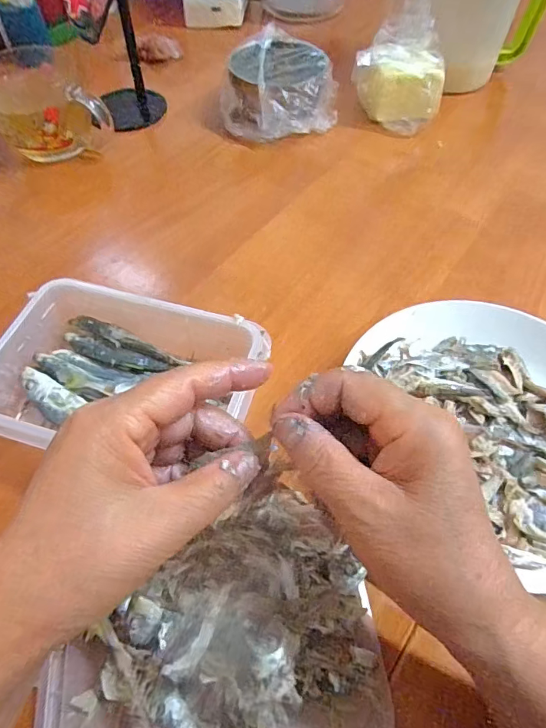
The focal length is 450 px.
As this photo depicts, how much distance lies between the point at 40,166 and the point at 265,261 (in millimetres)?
304

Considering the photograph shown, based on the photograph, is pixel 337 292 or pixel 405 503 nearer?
pixel 405 503

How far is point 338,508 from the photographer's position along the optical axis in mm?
187

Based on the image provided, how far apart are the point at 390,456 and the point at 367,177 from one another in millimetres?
404

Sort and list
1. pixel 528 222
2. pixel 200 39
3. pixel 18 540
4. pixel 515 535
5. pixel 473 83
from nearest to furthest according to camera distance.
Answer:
pixel 18 540 → pixel 515 535 → pixel 528 222 → pixel 473 83 → pixel 200 39

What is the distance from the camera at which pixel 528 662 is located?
0.548 feet

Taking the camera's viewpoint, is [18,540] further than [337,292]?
No

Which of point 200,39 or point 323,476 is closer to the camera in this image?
point 323,476

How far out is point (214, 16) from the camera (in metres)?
0.72

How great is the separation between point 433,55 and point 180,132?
1.019 feet

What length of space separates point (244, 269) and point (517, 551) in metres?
0.31

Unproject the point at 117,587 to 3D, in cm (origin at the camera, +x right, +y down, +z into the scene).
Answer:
(-5.8, 8.3, 16.9)

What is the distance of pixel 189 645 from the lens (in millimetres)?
220

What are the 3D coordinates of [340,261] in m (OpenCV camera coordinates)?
(0.065, -0.099, 0.434)

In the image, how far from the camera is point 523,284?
41.8 cm

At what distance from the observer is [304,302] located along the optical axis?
1.331 ft

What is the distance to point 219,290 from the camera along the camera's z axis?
41.3 centimetres

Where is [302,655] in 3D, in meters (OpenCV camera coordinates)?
(0.015, 0.151, 0.236)

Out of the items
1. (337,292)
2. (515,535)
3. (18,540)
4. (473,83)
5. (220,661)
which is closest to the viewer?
(18,540)

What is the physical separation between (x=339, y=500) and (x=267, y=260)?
0.968 ft

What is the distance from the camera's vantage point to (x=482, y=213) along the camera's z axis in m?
0.47

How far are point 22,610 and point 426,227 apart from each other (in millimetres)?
444

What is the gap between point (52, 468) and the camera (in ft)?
0.56
